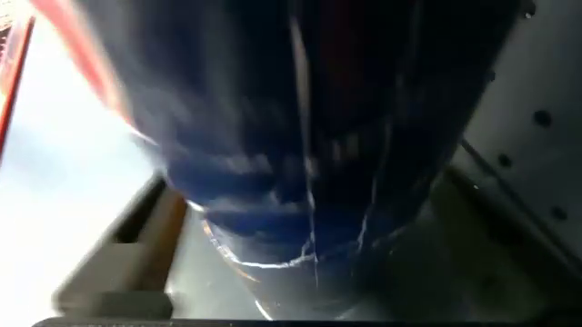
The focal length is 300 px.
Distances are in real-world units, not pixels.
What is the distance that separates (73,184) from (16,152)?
6.7 centimetres

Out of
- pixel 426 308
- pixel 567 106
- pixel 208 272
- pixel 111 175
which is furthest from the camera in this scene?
pixel 111 175

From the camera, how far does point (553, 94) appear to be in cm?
9.4

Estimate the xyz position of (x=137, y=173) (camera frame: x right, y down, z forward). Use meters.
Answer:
(-0.126, 0.008, 0.247)

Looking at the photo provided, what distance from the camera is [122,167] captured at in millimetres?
253

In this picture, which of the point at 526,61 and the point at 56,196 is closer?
the point at 526,61

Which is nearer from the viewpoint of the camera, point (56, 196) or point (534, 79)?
point (534, 79)

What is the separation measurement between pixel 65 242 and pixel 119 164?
7.1cm

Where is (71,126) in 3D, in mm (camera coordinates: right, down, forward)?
(-207, -35, 281)

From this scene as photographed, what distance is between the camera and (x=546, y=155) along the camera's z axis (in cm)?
10.6

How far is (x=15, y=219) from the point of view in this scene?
22.6cm

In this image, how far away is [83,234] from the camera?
21.9 centimetres

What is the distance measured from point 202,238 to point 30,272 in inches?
4.74

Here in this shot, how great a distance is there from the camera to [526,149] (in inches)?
4.39

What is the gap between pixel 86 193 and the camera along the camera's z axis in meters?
0.24

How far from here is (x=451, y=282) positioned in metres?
0.16

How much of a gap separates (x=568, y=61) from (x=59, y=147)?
0.34 metres

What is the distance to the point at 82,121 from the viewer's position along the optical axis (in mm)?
284

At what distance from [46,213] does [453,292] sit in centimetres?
28.8

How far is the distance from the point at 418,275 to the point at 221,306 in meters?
0.12

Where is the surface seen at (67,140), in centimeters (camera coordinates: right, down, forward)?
(-20.5, -2.1, 27.3)

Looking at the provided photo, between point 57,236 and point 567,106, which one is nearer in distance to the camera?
point 567,106

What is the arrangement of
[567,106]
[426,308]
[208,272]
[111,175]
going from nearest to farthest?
[567,106], [426,308], [208,272], [111,175]
